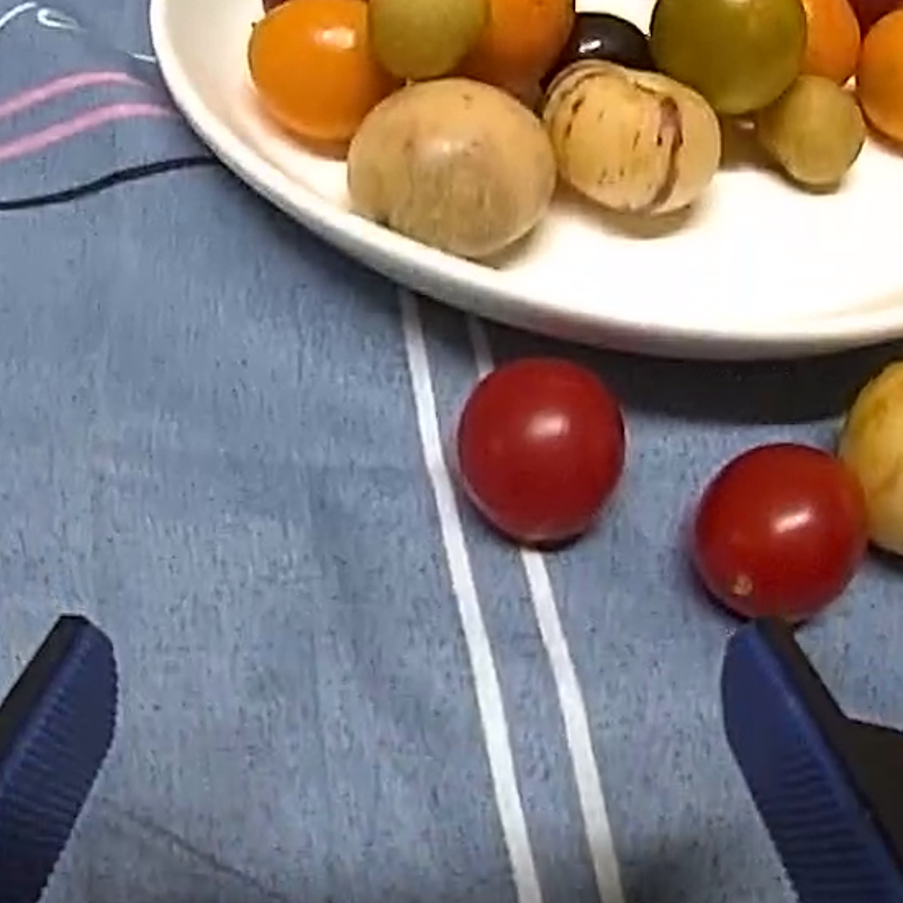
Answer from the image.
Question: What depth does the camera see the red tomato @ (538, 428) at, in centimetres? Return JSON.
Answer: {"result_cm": 17.2}

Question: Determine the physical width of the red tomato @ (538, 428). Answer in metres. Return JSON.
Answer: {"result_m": 0.030}

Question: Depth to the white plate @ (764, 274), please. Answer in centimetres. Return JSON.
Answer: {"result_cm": 22.5}

